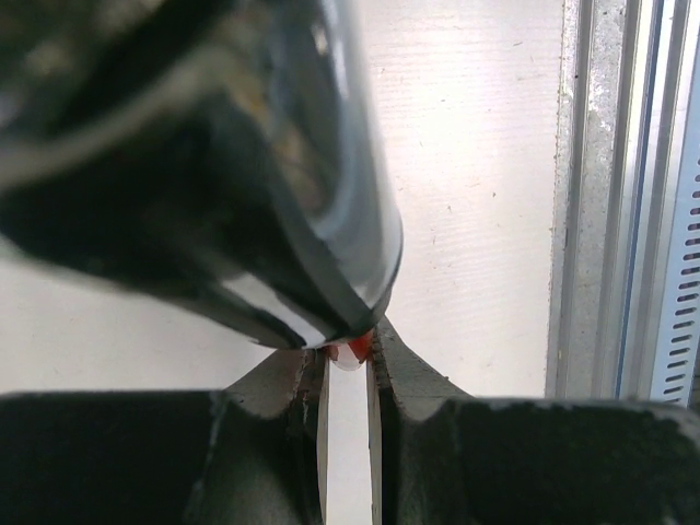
**Question:** which of the point at (609, 46) and the point at (622, 277) does the camera see from farther away
**Answer:** point at (622, 277)

**Question:** Does the camera see the point at (269, 493) from a shorter distance than the point at (641, 311)?
**Answer:** yes

**Question:** Camera distance of the point at (679, 292)? Answer in mm. Number only.
**Answer:** 306

**Question:** Give me the range from the camera to the point at (639, 289). Answer in mm. Number only.
**Answer:** 300

**Question:** Let me know the depth of the point at (551, 325). Answer in mm. Number only.
**Answer:** 296

